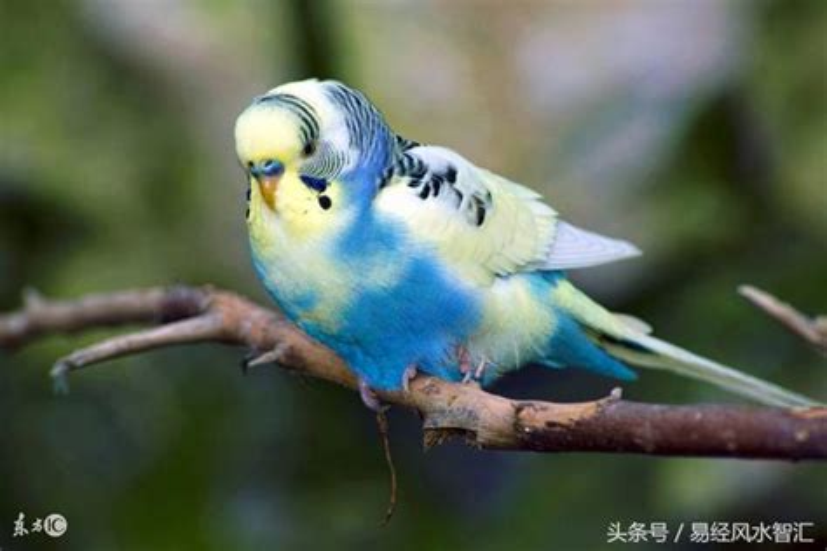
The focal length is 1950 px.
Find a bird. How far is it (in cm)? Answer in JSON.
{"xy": [428, 257], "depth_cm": 53.5}
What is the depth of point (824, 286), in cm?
77.6
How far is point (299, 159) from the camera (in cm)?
49.5
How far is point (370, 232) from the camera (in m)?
0.520
